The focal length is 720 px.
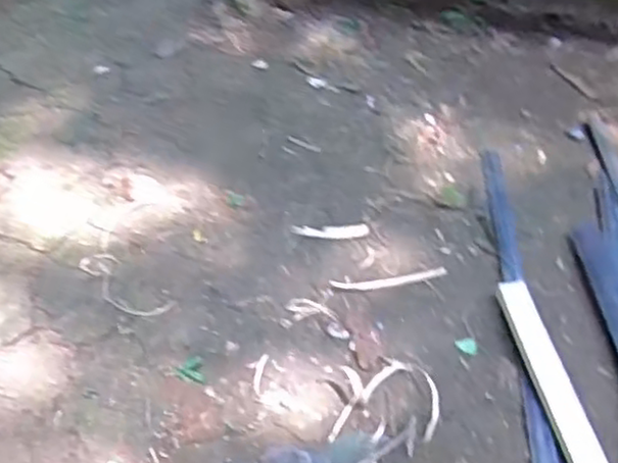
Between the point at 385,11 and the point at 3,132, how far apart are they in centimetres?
77.1

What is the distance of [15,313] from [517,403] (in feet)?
2.093

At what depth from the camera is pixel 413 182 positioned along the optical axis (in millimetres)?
1149

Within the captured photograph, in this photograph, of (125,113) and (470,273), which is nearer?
(470,273)

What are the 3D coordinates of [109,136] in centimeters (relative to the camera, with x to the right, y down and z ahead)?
(-32.2, -15.5, 118.4)

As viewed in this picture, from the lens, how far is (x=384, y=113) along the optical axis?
1.293 m

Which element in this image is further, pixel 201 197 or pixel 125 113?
pixel 125 113

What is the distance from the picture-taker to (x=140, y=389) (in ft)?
2.845

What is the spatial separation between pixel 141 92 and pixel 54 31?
257 millimetres

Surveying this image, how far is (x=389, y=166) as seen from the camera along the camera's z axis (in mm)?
1178

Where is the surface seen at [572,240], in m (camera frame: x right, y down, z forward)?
(0.398, 0.013, 1.080)

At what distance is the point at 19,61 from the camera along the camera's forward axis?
4.273 feet

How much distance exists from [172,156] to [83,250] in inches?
9.32

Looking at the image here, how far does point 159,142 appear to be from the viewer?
118.9cm

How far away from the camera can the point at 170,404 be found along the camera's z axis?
0.858m

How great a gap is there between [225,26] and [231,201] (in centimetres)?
49.4

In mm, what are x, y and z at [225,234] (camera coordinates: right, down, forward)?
(-121, 4, 1055)

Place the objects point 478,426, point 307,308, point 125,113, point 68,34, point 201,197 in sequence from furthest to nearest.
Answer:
point 68,34
point 125,113
point 201,197
point 307,308
point 478,426

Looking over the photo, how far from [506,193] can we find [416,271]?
9.10 inches

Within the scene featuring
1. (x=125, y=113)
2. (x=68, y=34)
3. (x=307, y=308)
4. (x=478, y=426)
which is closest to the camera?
(x=478, y=426)

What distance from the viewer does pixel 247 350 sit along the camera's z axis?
0.917 m

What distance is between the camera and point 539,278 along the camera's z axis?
3.432 ft

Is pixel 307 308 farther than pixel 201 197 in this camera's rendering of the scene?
No
